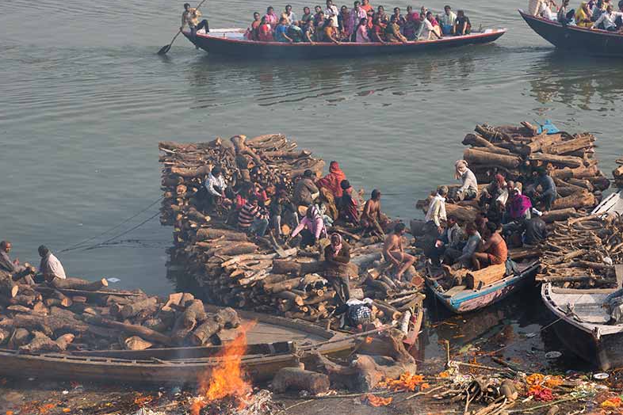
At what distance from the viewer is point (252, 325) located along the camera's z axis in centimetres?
2099

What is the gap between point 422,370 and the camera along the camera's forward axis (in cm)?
2044

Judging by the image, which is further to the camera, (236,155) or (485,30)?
(485,30)

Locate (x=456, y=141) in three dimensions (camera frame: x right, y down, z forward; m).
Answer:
(4.77, -2.18, 37.40)

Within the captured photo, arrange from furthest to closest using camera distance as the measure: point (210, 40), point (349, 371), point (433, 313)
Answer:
point (210, 40) → point (433, 313) → point (349, 371)

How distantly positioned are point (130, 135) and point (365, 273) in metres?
18.4

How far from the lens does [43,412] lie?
1989 cm

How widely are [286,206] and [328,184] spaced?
1.24m

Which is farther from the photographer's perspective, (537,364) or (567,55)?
(567,55)

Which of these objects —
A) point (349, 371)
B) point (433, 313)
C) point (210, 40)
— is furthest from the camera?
point (210, 40)

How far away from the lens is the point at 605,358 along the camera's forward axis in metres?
20.6

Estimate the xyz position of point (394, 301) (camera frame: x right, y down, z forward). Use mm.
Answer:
(1574, 1788, 21685)

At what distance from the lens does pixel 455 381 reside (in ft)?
61.8

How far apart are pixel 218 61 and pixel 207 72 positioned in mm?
1147

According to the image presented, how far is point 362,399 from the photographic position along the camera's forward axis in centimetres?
1839

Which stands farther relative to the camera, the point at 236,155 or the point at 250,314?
the point at 236,155

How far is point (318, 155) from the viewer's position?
119 ft

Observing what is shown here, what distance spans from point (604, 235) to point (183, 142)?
724 inches

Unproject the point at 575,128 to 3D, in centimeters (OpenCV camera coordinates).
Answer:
(884, -266, 3781)

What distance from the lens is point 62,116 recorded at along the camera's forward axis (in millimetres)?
41628

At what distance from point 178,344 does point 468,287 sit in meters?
6.35

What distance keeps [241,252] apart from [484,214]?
5736 millimetres

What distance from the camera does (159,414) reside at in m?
18.6
